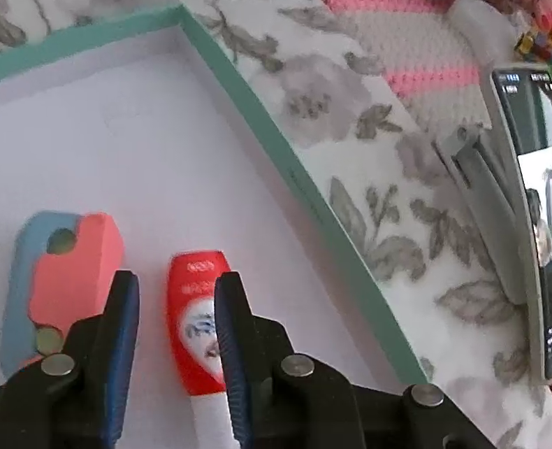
How far off is the spot at column 295, row 222 from whoever took this picture in centimeters? Round it. Leave out the unit.
19
From where the camera sits, does the spot at column 407, row 9 lie nearer than the spot at column 537, row 110?
No.
Please report the distance between the lens and the spot at column 91, row 384. [centimeters] Round it. Leave out the unit.
7
